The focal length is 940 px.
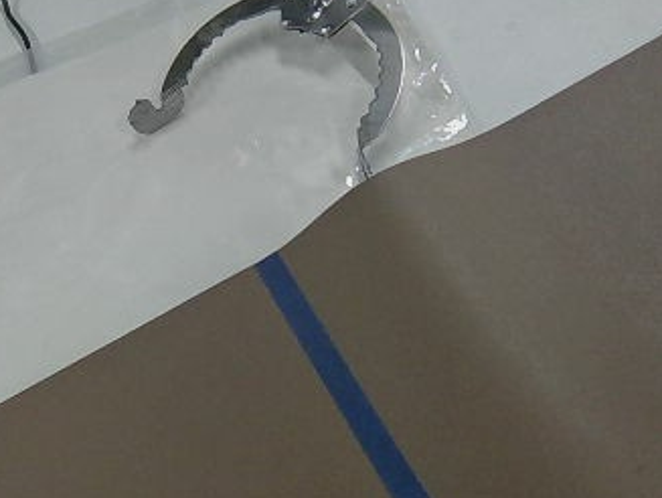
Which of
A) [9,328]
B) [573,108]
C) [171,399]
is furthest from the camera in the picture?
[9,328]

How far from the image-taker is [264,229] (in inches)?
19.12

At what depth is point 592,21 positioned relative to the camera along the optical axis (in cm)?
52.4

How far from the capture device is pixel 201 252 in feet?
1.59

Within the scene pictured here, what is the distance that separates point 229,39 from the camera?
22.14 inches

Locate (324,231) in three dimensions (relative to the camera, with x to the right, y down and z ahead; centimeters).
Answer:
(-0.2, -0.6, 35.0)

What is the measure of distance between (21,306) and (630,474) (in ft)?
1.05

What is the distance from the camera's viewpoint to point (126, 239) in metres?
0.50

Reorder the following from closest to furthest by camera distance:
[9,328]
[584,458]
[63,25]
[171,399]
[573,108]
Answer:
[584,458]
[171,399]
[573,108]
[9,328]
[63,25]

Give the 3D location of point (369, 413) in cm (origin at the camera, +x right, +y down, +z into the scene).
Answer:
(1.3, 5.5, 31.1)

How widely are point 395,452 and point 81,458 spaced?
11.1 cm

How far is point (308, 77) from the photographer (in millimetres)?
536

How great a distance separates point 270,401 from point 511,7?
1.019 ft

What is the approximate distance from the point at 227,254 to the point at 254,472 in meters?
0.19

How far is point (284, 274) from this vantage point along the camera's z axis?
346 mm

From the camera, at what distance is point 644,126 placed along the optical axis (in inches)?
13.89

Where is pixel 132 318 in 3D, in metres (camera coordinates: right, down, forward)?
(-0.100, 0.035, 0.467)

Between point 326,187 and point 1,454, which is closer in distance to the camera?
point 1,454

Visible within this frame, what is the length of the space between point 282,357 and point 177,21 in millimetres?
321

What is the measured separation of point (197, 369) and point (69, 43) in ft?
1.10

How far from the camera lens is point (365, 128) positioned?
0.50 m

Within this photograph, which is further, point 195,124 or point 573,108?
point 195,124

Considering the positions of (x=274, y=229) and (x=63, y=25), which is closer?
(x=274, y=229)
